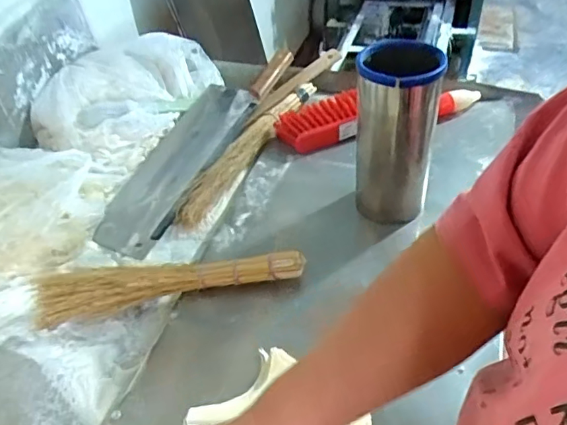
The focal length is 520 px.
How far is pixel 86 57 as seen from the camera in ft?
2.925

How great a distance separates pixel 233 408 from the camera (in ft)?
1.564

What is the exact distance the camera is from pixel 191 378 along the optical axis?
0.506 metres

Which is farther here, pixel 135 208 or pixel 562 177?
pixel 135 208

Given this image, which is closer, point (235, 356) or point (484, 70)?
point (235, 356)

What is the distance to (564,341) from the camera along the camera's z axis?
8.75 inches

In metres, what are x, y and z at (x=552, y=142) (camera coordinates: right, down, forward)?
(0.148, -0.039, 0.287)

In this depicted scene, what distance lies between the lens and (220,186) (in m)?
0.724

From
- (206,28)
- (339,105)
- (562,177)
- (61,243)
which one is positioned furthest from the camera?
(206,28)

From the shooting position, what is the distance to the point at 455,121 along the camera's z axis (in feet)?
2.526

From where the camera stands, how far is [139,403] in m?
0.495

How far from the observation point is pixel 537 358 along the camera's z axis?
0.796 feet

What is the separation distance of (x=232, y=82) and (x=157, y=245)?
0.357 meters

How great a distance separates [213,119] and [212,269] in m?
0.320

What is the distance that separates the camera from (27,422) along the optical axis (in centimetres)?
52.0

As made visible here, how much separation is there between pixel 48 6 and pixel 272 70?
0.387m

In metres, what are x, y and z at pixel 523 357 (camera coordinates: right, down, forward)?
(0.120, 0.072, 0.260)

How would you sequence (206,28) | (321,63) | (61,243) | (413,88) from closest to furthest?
(413,88) → (61,243) → (321,63) → (206,28)

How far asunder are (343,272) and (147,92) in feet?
1.539

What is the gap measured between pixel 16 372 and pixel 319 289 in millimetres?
349

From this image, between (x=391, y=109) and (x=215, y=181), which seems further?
(x=215, y=181)

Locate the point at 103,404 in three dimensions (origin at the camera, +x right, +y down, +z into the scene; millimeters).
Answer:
(-185, 199, 527)

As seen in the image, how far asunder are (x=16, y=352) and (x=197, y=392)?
0.238 meters
